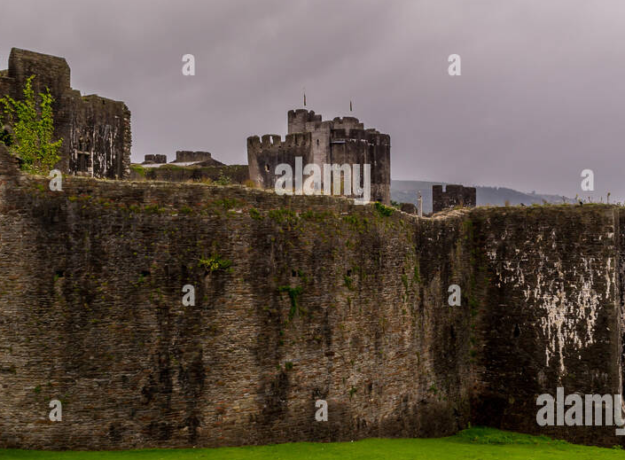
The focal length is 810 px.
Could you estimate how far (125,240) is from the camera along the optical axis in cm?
1912

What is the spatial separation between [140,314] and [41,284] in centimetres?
235

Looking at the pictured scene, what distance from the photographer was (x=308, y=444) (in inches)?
822

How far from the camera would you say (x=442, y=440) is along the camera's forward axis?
80.6 feet

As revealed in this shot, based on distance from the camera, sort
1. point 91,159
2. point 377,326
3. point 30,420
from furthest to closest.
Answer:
point 91,159 → point 377,326 → point 30,420

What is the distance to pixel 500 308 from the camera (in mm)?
26947

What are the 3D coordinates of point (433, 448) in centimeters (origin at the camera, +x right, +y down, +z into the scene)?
(339, 608, 2245)

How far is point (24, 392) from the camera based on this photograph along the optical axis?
1842cm

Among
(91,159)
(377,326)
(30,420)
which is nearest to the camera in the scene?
(30,420)

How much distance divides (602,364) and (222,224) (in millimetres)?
13457

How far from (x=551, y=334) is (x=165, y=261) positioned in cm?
1344

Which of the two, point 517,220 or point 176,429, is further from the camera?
point 517,220

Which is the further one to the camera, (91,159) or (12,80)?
(91,159)

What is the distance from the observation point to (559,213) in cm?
2653

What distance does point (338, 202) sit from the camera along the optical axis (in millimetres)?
23049

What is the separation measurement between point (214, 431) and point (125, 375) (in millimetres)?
2605

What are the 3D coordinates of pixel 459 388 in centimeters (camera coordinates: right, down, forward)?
(489, 527, 2672)

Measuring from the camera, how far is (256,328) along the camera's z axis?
2056 centimetres

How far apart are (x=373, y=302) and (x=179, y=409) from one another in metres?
6.84

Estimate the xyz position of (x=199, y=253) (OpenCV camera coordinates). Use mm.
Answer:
(-2764, 566, 19840)

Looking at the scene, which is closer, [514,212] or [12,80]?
[12,80]

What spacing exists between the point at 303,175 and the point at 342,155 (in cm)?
309

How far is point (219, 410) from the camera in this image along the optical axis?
19.8 m
